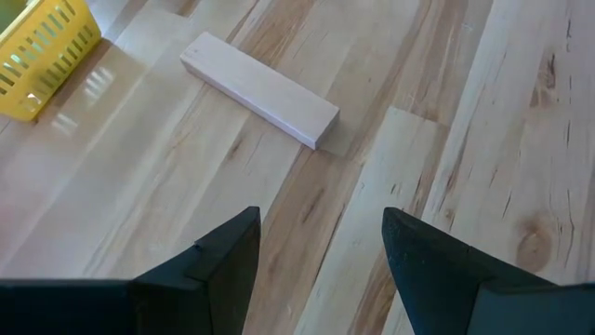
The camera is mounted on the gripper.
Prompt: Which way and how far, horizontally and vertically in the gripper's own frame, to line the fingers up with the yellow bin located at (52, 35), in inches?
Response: Go 7.1 inches left and 2.8 inches up.

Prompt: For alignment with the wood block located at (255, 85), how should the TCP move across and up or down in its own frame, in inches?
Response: Shift 1.6 inches left and 1.6 inches up.

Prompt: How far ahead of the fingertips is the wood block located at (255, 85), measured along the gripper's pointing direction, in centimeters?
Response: Estimated 12.0 centimeters.

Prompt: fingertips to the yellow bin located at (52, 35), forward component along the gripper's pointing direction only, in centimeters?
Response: Around 12.6 centimeters forward.

